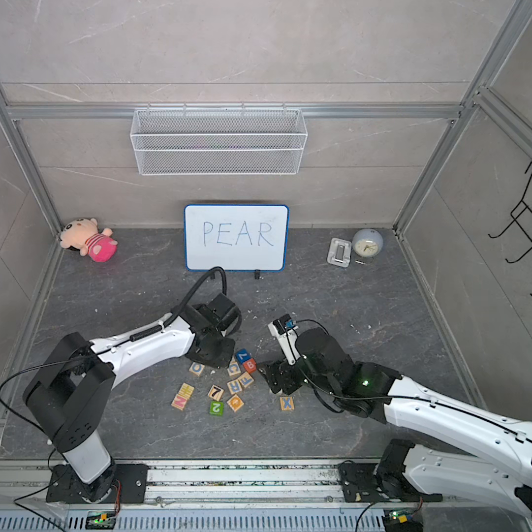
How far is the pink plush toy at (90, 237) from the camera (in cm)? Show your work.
Physical span ≈ 19.1 cm
Opposite edges: (62, 225), (118, 249)
Apparent span = √((118 - 62)² + (249 - 225)²) = 61 px
Focal length ≈ 360 px
Depth = focal length × physical span / apparent span = 360 × 19.1 / 61 = 112.7 cm
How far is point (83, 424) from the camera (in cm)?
46.2
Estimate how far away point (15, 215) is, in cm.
102.6
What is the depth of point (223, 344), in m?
0.796
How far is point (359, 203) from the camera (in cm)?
119.6
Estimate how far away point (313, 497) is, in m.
0.745
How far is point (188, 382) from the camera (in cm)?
88.7
